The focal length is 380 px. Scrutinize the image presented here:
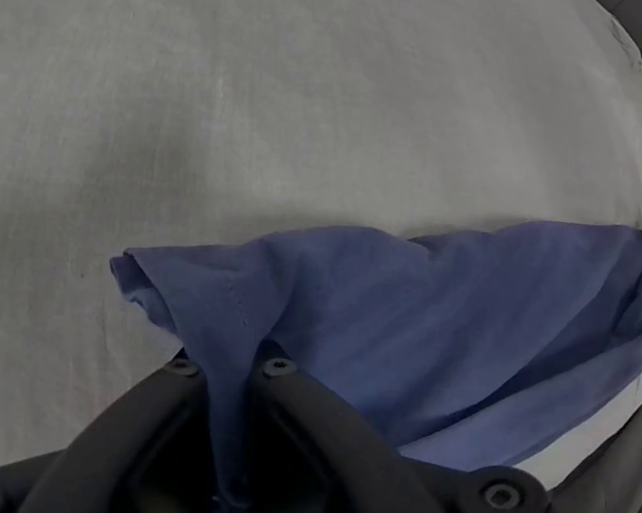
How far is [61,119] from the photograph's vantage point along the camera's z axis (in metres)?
0.124

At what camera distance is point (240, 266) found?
123 millimetres

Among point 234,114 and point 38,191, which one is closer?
point 38,191

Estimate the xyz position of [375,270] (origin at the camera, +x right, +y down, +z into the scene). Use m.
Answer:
(0.022, 0.006, 0.155)

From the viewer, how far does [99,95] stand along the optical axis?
0.134m

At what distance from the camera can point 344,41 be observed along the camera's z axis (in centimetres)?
21.1

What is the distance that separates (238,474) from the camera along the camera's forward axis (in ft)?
0.321

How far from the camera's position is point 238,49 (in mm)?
173

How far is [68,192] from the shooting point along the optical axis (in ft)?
0.398

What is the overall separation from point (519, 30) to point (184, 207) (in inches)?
17.42

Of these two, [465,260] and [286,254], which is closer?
[286,254]

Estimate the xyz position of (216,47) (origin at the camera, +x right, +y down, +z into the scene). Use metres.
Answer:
(-0.051, -0.108, 0.167)

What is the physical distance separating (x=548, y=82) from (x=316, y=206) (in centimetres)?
35.4

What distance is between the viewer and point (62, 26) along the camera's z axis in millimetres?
130

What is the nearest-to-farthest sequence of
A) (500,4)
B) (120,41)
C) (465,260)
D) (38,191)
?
(38,191)
(120,41)
(465,260)
(500,4)

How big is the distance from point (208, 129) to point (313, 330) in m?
0.097

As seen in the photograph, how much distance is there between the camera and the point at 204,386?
0.284ft

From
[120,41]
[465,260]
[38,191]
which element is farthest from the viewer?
[465,260]

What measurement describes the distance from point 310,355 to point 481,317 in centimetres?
10.7

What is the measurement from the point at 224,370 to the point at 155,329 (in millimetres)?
45

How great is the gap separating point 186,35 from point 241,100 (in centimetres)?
5.0

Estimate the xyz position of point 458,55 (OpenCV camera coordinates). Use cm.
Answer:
(12.3, -15.7, 27.1)
